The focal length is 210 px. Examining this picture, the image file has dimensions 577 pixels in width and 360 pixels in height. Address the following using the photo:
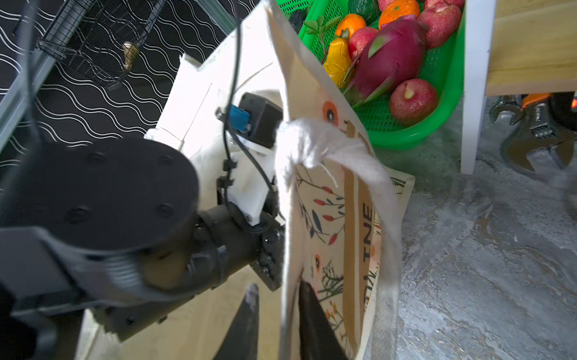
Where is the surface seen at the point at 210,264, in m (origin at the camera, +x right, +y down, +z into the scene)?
(-0.055, 0.055, 0.148)

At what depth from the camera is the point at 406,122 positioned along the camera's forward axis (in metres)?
0.313

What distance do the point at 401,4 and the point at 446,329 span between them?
0.444 metres

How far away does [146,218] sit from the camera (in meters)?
0.082

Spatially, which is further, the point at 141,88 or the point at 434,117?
the point at 141,88

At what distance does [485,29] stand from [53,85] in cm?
67.3

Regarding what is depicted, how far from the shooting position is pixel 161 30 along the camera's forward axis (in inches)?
21.47

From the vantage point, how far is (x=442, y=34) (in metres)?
0.323

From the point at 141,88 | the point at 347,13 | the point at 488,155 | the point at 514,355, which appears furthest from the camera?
the point at 141,88

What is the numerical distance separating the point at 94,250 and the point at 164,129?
0.184 meters

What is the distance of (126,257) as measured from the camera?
0.245 ft

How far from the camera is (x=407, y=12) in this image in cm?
34.9

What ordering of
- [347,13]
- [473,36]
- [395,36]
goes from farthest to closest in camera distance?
[347,13] > [395,36] > [473,36]

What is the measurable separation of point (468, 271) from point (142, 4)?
2.615ft

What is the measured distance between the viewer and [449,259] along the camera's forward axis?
268mm

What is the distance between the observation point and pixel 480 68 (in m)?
0.145

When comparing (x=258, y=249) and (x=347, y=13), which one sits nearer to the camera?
(x=258, y=249)

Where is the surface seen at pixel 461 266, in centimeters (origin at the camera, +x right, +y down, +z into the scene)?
(20.1, 9.4, 26.0)

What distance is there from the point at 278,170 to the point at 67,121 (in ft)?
1.983

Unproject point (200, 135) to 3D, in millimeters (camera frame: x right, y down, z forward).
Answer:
(-96, -45, 225)

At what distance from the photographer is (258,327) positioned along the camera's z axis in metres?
0.084

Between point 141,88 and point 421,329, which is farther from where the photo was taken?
point 141,88

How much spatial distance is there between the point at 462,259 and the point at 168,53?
0.747 m
